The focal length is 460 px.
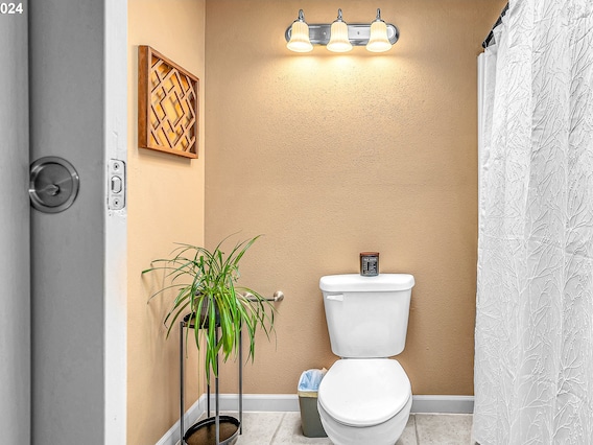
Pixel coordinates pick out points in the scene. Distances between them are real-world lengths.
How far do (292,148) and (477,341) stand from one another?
1.30 m

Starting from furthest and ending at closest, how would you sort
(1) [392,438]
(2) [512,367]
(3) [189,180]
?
(3) [189,180], (1) [392,438], (2) [512,367]

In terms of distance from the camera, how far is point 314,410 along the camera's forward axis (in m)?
2.18

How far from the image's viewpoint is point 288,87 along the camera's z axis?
2.44 metres

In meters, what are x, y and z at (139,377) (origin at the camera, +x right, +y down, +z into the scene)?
(-0.61, 0.60, 1.82)

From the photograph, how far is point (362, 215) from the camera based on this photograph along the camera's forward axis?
243cm

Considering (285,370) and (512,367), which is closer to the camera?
(512,367)

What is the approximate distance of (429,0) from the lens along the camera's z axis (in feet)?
7.80

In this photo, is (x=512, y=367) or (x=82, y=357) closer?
(x=82, y=357)

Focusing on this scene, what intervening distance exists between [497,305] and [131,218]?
1433 millimetres

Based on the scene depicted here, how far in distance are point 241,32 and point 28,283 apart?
2.36m

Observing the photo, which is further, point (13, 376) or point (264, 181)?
point (264, 181)

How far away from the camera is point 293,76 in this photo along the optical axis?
2441mm

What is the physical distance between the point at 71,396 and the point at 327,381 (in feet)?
5.74

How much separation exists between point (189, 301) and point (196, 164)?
0.73 metres

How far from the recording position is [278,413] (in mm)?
2461

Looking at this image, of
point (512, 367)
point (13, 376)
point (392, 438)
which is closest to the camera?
point (13, 376)

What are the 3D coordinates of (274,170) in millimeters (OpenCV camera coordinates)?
(-119, -276, 2469)

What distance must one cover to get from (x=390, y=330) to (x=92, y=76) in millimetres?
2048

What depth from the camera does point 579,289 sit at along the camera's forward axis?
1.02m

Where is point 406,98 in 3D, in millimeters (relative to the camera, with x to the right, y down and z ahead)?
(576, -646, 2399)

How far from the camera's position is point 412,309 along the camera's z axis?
2422 millimetres

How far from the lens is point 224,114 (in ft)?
8.14
